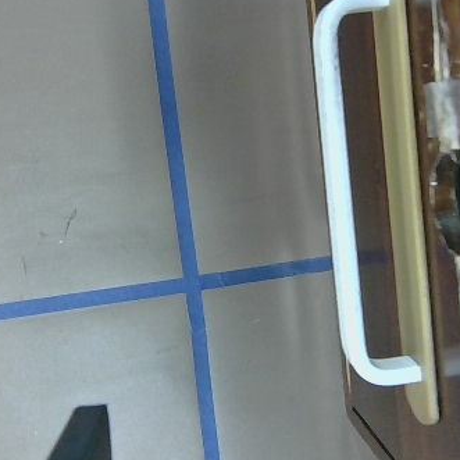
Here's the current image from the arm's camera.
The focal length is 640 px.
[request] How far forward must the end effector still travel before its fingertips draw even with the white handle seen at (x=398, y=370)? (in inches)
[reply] 4.4 inches
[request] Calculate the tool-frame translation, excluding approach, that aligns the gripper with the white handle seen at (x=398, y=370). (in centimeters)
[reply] right: 4.8 centimeters, down: 3.4 centimeters
